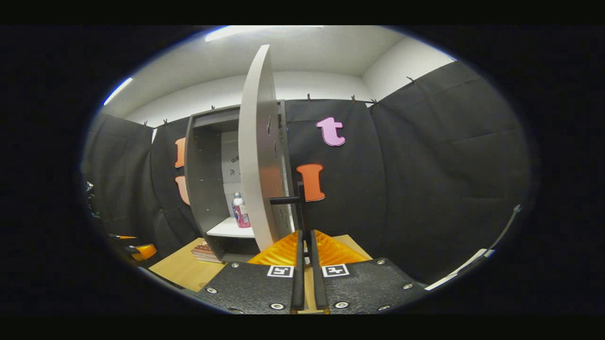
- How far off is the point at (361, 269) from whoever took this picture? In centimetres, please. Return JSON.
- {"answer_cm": 5.6}
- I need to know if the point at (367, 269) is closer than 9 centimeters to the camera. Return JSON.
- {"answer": true}
